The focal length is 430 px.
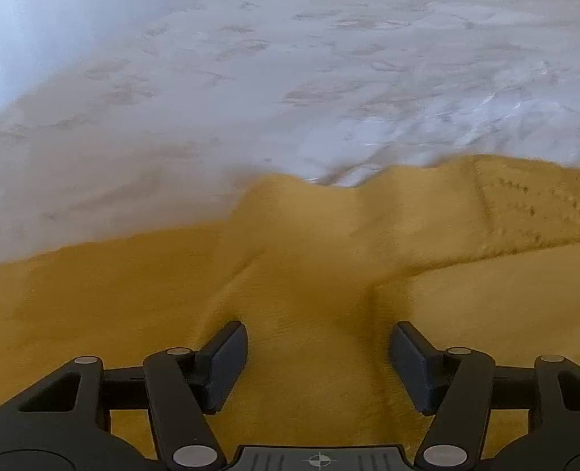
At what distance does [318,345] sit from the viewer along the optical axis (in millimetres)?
136

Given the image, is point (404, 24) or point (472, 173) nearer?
point (472, 173)

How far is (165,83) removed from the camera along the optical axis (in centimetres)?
35.3

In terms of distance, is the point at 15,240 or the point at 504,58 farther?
the point at 504,58

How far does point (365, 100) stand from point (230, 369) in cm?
19.7

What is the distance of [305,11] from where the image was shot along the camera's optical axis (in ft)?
1.431

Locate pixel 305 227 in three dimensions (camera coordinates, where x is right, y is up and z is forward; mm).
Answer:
(6, 3, 165)

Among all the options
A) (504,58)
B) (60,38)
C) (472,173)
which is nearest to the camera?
(472,173)

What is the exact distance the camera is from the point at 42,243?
22.1 cm

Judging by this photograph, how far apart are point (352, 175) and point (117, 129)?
20.6cm

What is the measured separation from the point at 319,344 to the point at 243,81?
0.244m

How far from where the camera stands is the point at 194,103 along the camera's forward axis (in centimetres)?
30.7

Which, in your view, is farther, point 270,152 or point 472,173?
point 270,152

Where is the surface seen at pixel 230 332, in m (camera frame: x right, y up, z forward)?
(-0.018, -0.030, 0.126)

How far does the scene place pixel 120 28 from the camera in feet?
3.313

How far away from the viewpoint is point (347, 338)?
0.137 m

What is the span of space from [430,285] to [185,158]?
16.9 centimetres

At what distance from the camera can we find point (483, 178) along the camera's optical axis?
0.174 meters

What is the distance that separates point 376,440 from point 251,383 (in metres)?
0.044

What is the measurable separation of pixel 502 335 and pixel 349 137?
0.141m

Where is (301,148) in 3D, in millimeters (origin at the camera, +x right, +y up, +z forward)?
(6, 48, 228)

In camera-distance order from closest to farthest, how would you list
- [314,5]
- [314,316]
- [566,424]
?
[566,424]
[314,316]
[314,5]

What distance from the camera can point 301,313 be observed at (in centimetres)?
14.3
